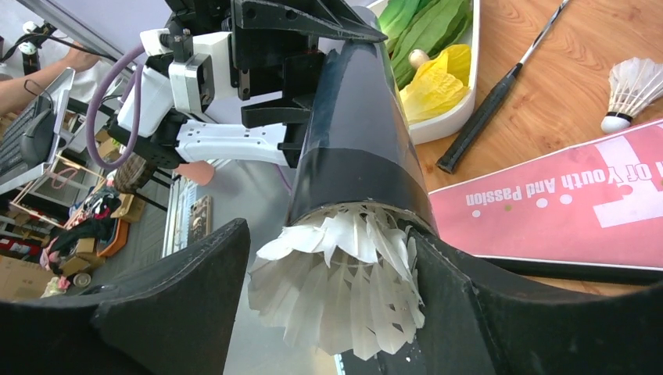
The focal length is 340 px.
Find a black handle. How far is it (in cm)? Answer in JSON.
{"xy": [479, 119], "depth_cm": 51.5}
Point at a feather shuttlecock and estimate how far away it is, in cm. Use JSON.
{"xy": [636, 74], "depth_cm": 38.6}
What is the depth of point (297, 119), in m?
0.340
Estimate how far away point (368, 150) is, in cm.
14.8
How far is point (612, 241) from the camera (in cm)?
34.7
